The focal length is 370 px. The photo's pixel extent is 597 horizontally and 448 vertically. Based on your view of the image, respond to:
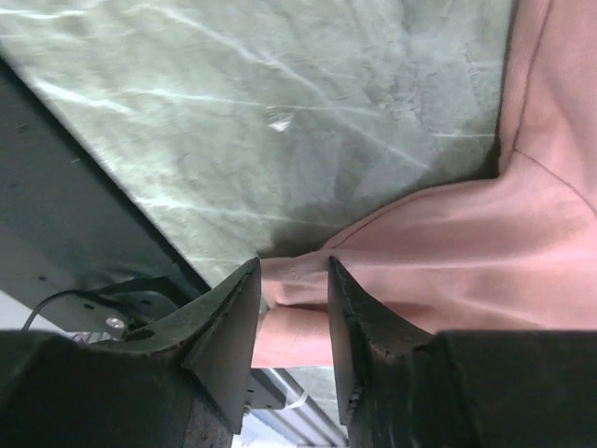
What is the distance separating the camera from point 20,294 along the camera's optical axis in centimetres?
22.0

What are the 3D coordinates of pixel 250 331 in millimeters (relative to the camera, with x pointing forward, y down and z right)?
(123, 37, -19)

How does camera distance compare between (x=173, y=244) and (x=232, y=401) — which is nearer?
(x=232, y=401)

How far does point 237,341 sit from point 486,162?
0.316ft

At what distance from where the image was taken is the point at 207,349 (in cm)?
7.3

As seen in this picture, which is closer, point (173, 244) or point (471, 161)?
point (471, 161)

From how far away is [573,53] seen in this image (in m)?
0.09

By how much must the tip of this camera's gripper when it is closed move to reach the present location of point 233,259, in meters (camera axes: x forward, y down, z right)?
(0.027, -0.001, -0.029)

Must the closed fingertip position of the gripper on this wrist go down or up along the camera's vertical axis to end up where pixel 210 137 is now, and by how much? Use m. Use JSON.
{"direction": "up", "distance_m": 0.047}

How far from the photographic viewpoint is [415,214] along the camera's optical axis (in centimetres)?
13.6

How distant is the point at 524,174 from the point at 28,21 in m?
0.15

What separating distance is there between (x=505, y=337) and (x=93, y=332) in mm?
281

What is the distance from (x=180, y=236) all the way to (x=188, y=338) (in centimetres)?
10.3

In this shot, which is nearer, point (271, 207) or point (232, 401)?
point (232, 401)

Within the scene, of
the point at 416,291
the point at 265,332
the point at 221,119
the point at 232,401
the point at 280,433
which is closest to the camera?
the point at 232,401

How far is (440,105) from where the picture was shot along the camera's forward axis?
107 millimetres

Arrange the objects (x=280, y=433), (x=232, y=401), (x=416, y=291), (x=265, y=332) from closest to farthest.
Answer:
1. (x=232, y=401)
2. (x=416, y=291)
3. (x=265, y=332)
4. (x=280, y=433)

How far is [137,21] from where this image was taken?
98 mm

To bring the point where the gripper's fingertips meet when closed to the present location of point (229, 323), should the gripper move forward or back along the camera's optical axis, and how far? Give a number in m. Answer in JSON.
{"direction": "back", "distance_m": 0.057}

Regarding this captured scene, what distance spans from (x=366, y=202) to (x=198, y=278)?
4.09 inches

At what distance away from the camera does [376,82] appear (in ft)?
0.34

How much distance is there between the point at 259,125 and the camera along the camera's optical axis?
0.12 m

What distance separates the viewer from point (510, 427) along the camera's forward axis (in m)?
0.03

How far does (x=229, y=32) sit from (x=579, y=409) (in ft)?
0.34

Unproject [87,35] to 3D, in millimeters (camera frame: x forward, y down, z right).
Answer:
(102, -53, -61)

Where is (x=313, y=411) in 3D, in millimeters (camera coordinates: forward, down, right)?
(357, 184, 8)

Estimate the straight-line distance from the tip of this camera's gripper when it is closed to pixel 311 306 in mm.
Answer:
50
